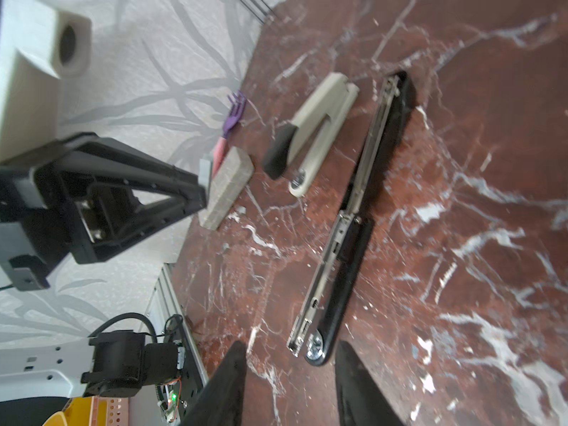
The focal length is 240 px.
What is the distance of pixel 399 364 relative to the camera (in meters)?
0.193

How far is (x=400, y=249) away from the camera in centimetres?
21.7

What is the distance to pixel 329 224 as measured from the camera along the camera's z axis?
0.288 metres

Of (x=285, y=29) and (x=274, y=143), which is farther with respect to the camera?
(x=285, y=29)

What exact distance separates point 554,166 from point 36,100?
319mm

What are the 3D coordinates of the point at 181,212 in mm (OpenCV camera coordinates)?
(-72, 0, 171)

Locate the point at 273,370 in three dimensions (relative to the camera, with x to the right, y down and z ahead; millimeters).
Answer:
(-12, 181, 292)

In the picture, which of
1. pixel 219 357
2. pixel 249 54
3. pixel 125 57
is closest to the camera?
pixel 219 357

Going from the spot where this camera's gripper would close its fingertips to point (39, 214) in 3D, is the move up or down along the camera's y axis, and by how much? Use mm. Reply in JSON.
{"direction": "up", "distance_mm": 50}

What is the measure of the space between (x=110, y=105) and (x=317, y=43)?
19.16 inches

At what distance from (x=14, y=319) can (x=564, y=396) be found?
36.14 inches

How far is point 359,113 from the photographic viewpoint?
0.296m

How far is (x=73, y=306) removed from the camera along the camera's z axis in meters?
0.631

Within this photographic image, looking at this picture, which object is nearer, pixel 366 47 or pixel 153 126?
pixel 366 47

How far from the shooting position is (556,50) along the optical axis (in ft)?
0.559

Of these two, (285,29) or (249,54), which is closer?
(285,29)

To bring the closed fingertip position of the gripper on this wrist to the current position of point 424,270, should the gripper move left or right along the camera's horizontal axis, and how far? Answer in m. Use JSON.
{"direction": "right", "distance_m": 0.117}

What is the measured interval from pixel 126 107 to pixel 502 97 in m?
0.692

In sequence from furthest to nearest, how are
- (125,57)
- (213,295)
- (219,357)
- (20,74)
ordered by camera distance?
(125,57)
(213,295)
(219,357)
(20,74)

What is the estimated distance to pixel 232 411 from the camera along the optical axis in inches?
2.87

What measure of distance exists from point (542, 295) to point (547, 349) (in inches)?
1.12

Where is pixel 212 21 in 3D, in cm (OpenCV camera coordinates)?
(-18.4, -46.4, 62.9)

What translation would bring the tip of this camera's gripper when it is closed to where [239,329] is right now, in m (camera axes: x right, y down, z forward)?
(-0.068, 0.115, 0.269)

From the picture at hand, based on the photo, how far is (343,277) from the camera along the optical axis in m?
0.243

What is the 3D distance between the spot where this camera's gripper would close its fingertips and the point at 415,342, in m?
0.148

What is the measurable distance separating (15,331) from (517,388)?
35.92 inches

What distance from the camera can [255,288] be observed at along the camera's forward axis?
361mm
